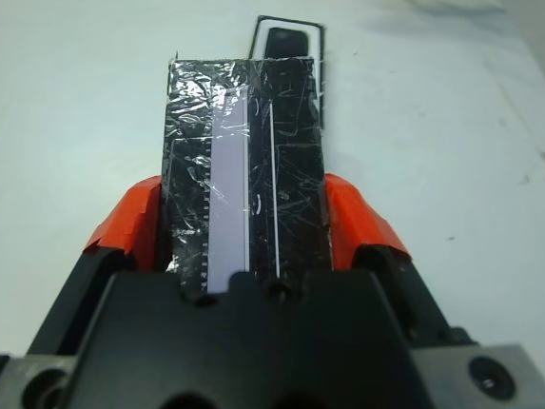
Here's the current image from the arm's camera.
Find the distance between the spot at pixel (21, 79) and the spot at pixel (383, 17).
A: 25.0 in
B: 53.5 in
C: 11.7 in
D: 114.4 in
C: 11.7 in
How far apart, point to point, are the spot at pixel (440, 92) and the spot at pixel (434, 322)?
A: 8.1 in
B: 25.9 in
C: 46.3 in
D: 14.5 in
A: 8.1 in
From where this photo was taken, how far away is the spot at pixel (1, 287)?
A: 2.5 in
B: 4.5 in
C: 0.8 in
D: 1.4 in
B: 4.5 in
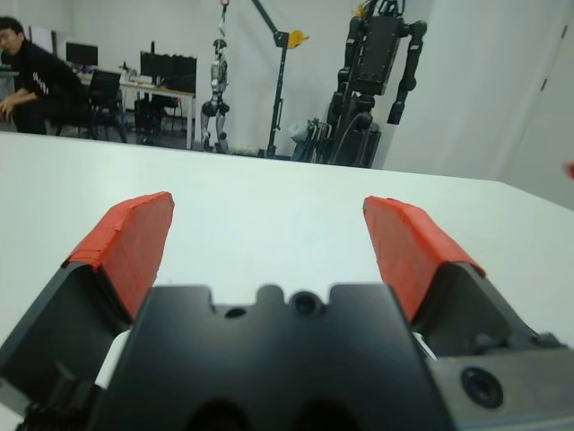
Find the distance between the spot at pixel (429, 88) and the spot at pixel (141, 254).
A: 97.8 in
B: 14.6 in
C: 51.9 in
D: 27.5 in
A: 97.8 in
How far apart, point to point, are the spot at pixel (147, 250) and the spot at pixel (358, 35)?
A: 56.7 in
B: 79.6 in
B: 79.6 in
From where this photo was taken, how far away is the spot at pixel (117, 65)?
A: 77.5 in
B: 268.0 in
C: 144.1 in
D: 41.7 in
C: 144.1 in
